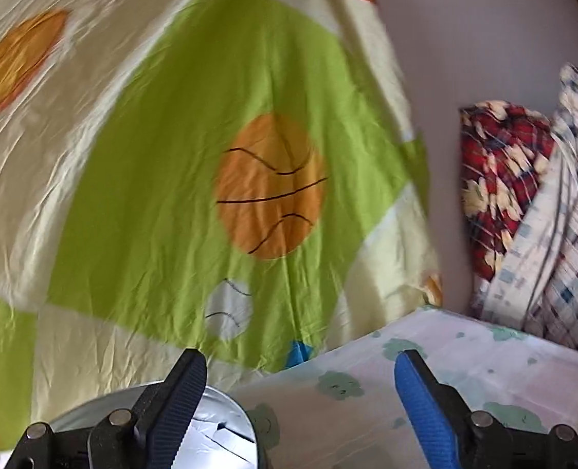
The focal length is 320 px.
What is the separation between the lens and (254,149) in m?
0.348

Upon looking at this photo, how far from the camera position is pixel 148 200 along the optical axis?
31.8cm

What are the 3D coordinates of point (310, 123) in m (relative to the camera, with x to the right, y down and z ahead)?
(0.025, -0.137, 0.369)

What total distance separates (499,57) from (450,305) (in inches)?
23.37

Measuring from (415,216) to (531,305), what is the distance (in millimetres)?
263

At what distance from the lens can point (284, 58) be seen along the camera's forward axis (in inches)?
13.80

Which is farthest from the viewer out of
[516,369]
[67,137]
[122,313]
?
[122,313]

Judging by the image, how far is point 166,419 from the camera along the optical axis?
6.8cm

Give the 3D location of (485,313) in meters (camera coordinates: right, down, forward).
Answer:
(0.343, 0.129, 0.462)

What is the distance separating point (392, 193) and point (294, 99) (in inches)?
6.55

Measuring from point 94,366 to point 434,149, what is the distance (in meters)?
0.577

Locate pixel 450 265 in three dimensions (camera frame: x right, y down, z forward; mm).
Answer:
(275, 48, 487)

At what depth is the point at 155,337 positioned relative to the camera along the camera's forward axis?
329 mm

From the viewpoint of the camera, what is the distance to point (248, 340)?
363 millimetres

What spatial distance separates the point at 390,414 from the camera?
247 mm

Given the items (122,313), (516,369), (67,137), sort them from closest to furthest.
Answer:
(516,369) < (67,137) < (122,313)

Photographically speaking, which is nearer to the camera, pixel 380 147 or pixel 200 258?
pixel 200 258

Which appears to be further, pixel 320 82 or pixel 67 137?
pixel 320 82

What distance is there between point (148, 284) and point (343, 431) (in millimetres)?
254

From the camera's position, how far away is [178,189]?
33.0 cm

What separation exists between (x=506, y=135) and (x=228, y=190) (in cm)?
49.2

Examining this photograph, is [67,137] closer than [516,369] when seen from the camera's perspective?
No

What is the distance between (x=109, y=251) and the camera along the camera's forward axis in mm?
303
